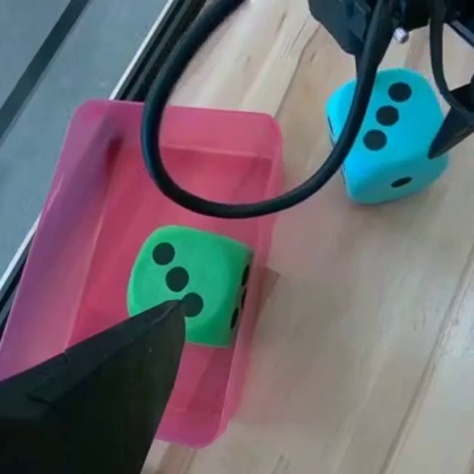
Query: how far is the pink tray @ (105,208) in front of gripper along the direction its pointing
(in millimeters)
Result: 303 millimeters.
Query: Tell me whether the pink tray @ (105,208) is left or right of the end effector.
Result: Left.
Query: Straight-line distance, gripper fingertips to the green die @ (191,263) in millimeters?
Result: 211 millimeters.
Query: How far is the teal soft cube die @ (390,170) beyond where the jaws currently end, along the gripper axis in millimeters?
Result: 217 millimeters.
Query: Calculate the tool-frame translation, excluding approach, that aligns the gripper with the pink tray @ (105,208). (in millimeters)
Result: Left by 196 millimeters, then down by 56 millimeters.
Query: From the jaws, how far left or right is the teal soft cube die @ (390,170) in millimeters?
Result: Right by 59 millimeters.
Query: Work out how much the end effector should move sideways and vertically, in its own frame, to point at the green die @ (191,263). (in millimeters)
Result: Left by 85 millimeters, then down by 63 millimeters.
